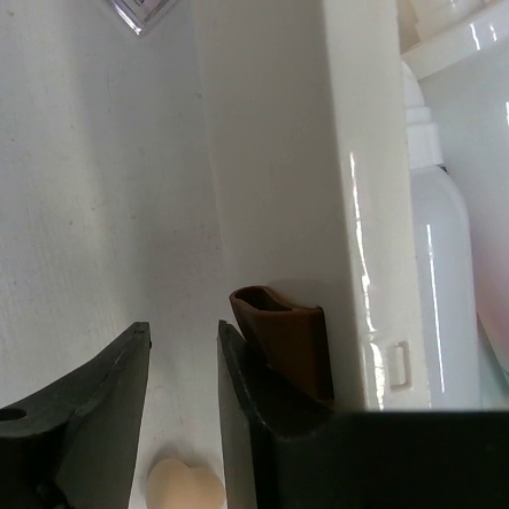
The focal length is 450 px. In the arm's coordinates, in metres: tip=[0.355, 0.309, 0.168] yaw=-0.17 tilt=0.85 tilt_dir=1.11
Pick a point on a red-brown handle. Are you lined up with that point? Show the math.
Red-brown handle: at (287, 333)
Where the gripper would land, going straight down: (120, 289)
Gap right in the image ≈ 0.007 m
Gap up in the image ≈ 0.010 m (as if seen from straight overhead; perspective puts the point's pixel below the landing spot)
Image right, in the arm's axes = (cos(yaw), sin(yaw)) = (cos(-0.17), sin(-0.17)) = (0.986, -0.169)
Image up, in the arm's axes = (-sin(yaw), cos(yaw)) = (0.169, 0.986)
Move = gap right × image right + gap up × image up = 0.007 × (0.986, -0.169) + 0.010 × (0.169, 0.986) = (0.009, 0.009) m
Target = tip + move = (0.355, 0.309) + (0.009, 0.009) = (0.364, 0.318) m
Distance to move = √(0.009² + 0.009²) = 0.013 m
Lined up (within 0.02 m)? 0.013 < 0.02, so yes
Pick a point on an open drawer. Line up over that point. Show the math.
Open drawer: at (339, 138)
Where the gripper would land, going straight down: (120, 289)
Gap right in the image ≈ 0.008 m
Gap up in the image ≈ 0.048 m
Image right, in the arm's axes = (cos(yaw), sin(yaw)) = (cos(-0.17), sin(-0.17)) = (0.986, -0.169)
Image up, in the arm's axes = (-sin(yaw), cos(yaw)) = (0.169, 0.986)
Move = gap right × image right + gap up × image up = 0.008 × (0.986, -0.169) + 0.048 × (0.169, 0.986) = (0.016, 0.046) m
Target = tip + move = (0.355, 0.309) + (0.016, 0.046) = (0.371, 0.355) m
Distance to move = √(0.016² + 0.046²) = 0.049 m
Lined up already (within 0.02 m)? 0.049 ≥ 0.02, so no
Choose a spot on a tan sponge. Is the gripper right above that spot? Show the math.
Tan sponge: at (184, 491)
Where the gripper would land, going straight down: (120, 289)
Gap right in the image ≈ 0.036 m
Gap up in the image ≈ -0.127 m
Image right, in the arm's axes = (cos(yaw), sin(yaw)) = (cos(-0.17), sin(-0.17)) = (0.986, -0.169)
Image up, in the arm's axes = (-sin(yaw), cos(yaw)) = (0.169, 0.986)
Move = gap right × image right + gap up × image up = 0.036 × (0.986, -0.169) + (-0.127) × (0.169, 0.986) = (0.014, -0.131) m
Target = tip + move = (0.355, 0.309) + (0.014, -0.131) = (0.369, 0.178) m
Distance to move = √(0.014² + (-0.131)²) = 0.132 m
Lined up (within 0.02 m)? 0.132 ≥ 0.02, so no
